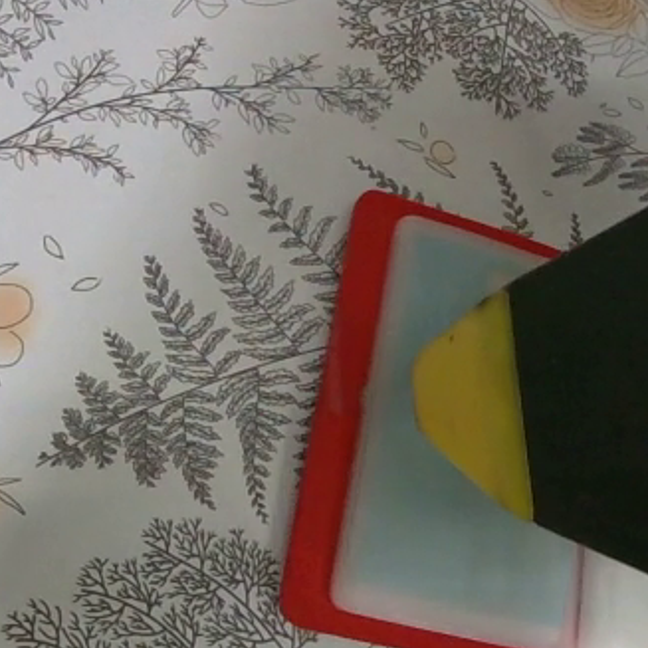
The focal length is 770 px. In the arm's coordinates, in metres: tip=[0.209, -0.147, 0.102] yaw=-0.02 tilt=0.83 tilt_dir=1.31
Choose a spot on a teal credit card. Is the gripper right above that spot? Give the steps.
Teal credit card: at (432, 557)
Spot straight below the gripper: (180, 526)
Offset right in the image ~ 0.057 m
Offset up in the image ~ -0.008 m
Image right, in the arm's axes = (cos(yaw), sin(yaw)) = (cos(-0.02), sin(-0.02)) = (1.000, -0.020)
Image up, in the arm's axes = (-sin(yaw), cos(yaw)) = (0.020, 1.000)
Move = offset right * image right + offset up * image up = 0.057 * (1.000, -0.020) + (-0.008) * (0.020, 1.000) = (0.057, -0.009) m
Target = tip + move = (0.209, -0.147) + (0.057, -0.009) = (0.266, -0.156) m
Length of the move = sqrt(0.057**2 + (-0.009)**2) = 0.058 m
Lined up (within 0.02 m)? 0.058 >= 0.02, so no
